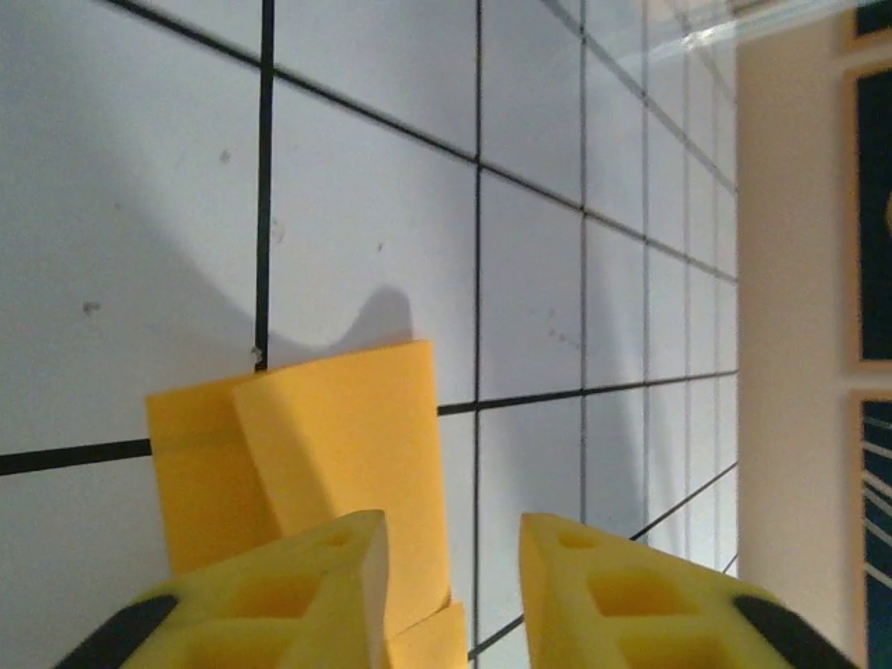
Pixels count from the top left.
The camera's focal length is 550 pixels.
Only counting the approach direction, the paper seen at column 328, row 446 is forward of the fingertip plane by 6.5 cm.
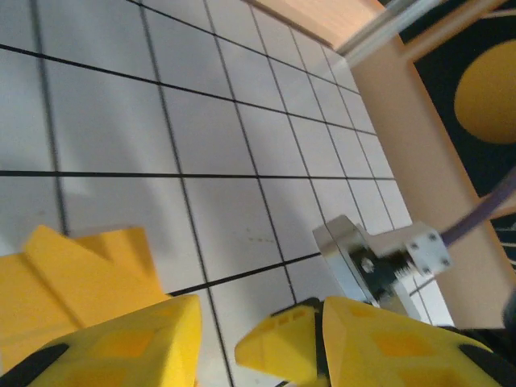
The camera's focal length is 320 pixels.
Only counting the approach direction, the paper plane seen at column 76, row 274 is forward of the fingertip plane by 9.1 cm.
